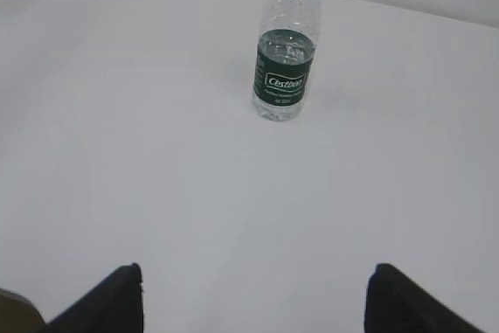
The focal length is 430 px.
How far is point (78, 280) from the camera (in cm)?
35.0
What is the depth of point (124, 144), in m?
0.441
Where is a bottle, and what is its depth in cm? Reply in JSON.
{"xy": [285, 58], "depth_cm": 42.1}
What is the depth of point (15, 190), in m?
0.396
